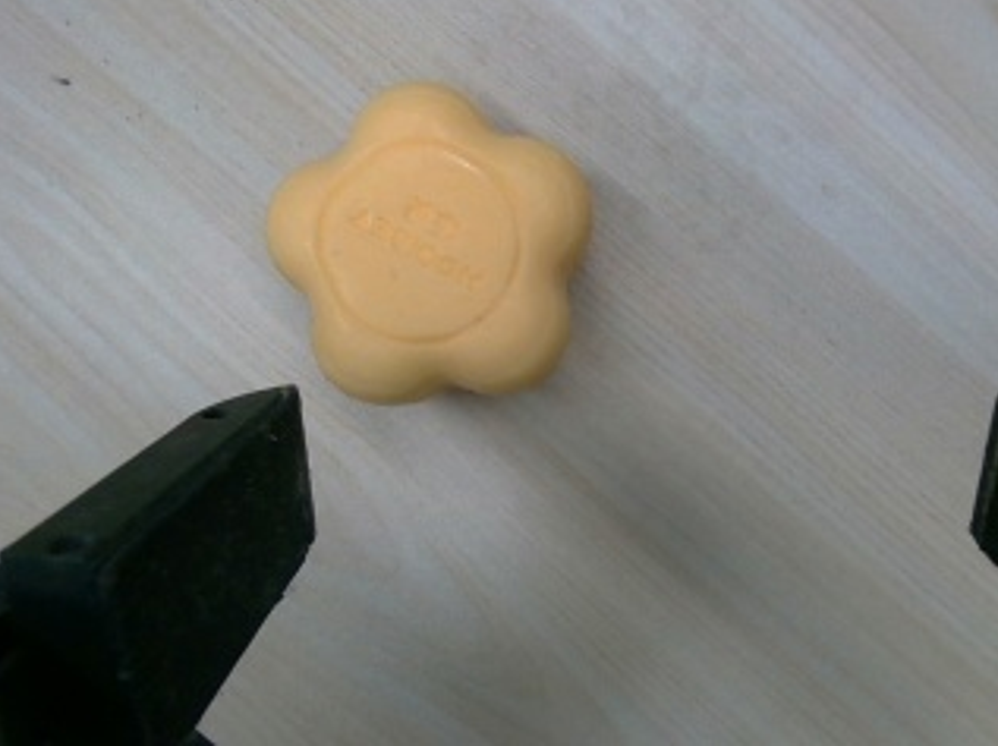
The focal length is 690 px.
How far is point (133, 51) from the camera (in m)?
0.165
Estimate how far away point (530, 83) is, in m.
0.165
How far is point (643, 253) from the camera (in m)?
0.166
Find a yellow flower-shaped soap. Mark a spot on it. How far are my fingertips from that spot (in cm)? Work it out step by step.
Where the fingertips would meet: pixel (635, 407), depth ≈ 11.2 cm
Yellow flower-shaped soap: pixel (426, 228), depth ≈ 12.9 cm
Ahead = object depth - fingertip depth = 12.9 - 11.2 = 1.7 cm
Right of the fingertips ≈ -3.8 cm
Down from the fingertips ≈ -3.3 cm
Straight-line distance = √(ahead² + right² + down²) = √(1.7² + (-3.8)² + (-3.3)²) = 5.3 cm
